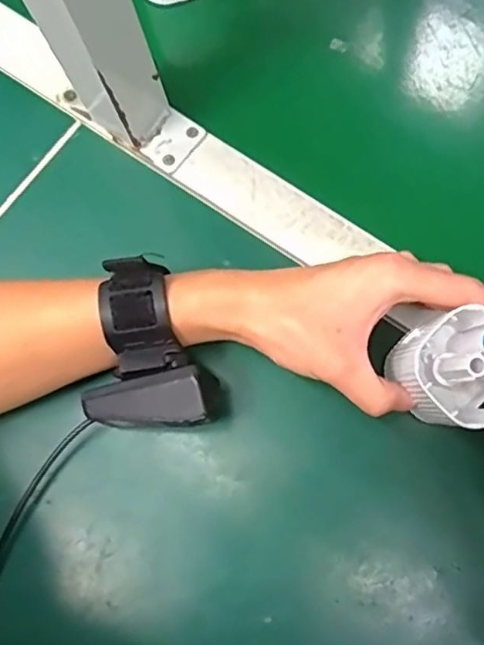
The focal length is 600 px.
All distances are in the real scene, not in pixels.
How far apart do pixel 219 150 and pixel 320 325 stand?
0.166m

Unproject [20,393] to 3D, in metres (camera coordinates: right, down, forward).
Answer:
(-0.119, 0.039, 0.344)

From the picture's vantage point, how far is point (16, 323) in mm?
323

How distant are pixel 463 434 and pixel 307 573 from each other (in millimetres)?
118

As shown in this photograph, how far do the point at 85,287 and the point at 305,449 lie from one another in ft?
0.500

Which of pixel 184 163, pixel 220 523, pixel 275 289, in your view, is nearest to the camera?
pixel 275 289

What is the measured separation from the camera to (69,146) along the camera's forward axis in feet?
1.377

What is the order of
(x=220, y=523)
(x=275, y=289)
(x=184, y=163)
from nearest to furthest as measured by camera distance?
(x=275, y=289), (x=220, y=523), (x=184, y=163)

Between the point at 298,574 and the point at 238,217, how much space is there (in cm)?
21.9

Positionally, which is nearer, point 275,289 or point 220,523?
point 275,289

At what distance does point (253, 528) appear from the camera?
344 millimetres

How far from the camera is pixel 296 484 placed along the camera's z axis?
0.346m

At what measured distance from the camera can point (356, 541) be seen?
33.4 centimetres

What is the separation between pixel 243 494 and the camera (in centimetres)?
35.0

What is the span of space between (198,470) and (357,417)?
3.88 inches

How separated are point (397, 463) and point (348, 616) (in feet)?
0.289

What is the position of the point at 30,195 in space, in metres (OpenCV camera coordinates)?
(-0.136, -0.083, 0.415)

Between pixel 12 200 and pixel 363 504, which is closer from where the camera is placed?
pixel 363 504

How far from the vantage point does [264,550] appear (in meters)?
0.340

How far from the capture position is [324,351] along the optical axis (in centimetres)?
30.3

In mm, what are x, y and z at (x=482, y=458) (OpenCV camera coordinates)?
(137, 77, 325)

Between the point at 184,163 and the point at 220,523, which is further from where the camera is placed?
the point at 184,163

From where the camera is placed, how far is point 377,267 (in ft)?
0.976
